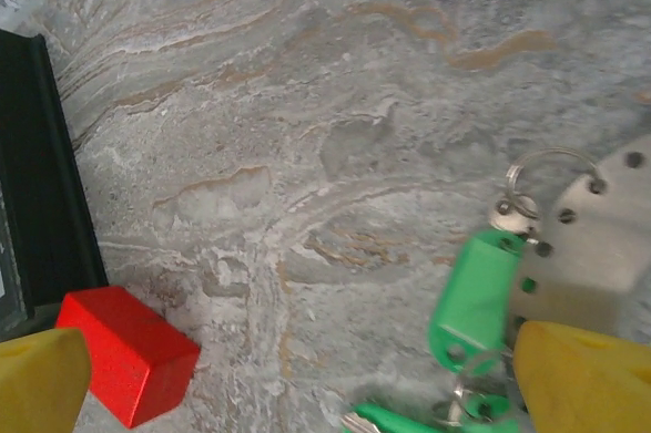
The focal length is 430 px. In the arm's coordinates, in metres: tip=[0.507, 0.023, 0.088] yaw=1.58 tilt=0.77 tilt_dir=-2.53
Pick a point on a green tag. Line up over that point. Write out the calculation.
Green tag: at (467, 323)
Where the gripper would land: (395, 310)
Error right in the image ≈ 0.024 m
Error up in the image ≈ -0.003 m
Image right, in the arm's axes = (cos(yaw), sin(yaw)) = (cos(1.58), sin(1.58)) = (-0.009, 1.000)
Image up, in the arm's axes = (-sin(yaw), cos(yaw)) = (-1.000, -0.009)
Move = error right × image right + error up × image up = 0.024 × (-0.009, 1.000) + (-0.003) × (-1.000, -0.009) = (0.003, 0.024) m
New position = tip + move = (0.507, 0.023) + (0.003, 0.024) = (0.510, 0.047) m
Length of the move = √(0.003² + 0.024²) = 0.024 m
Lined up to begin with (within 0.02 m)? 0.024 ≥ 0.02, so no
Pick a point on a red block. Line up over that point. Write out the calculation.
Red block: at (144, 360)
Where the gripper would land: (395, 310)
Error right in the image ≈ -0.091 m
Error up in the image ≈ -0.019 m
Image right, in the arm's axes = (cos(yaw), sin(yaw)) = (cos(1.58), sin(1.58)) = (-0.009, 1.000)
Image up, in the arm's axes = (-sin(yaw), cos(yaw)) = (-1.000, -0.009)
Move = error right × image right + error up × image up = -0.091 × (-0.009, 1.000) + (-0.019) × (-1.000, -0.009) = (0.020, -0.091) m
New position = tip + move = (0.507, 0.023) + (0.020, -0.091) = (0.527, -0.068) m
Length of the move = √(0.020² + (-0.091)²) = 0.093 m
Lined up to begin with (within 0.02 m)? 0.093 ≥ 0.02, so no
